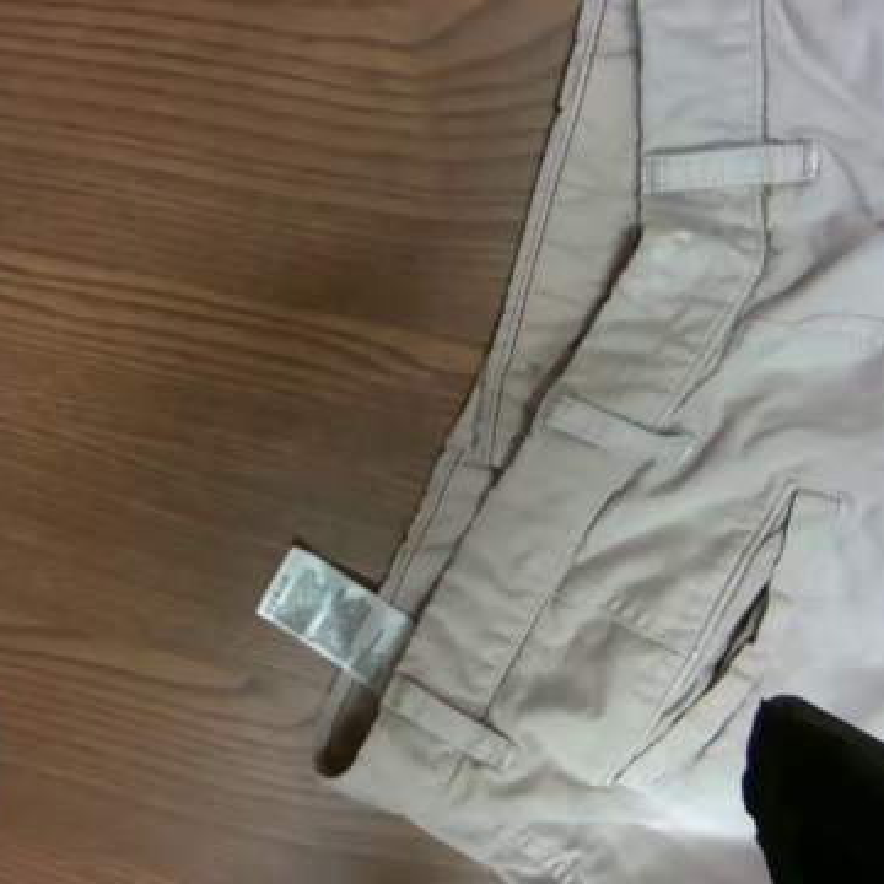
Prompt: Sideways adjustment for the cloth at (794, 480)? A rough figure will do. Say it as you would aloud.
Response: Right: one hundred fifty-four millimetres

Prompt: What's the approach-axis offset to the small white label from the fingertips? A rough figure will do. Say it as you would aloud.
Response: One hundred ninety-nine millimetres

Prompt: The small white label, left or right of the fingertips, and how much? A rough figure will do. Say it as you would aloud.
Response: Left: twenty-four millimetres

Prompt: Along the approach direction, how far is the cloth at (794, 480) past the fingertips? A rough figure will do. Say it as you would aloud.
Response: One hundred eighty-five millimetres

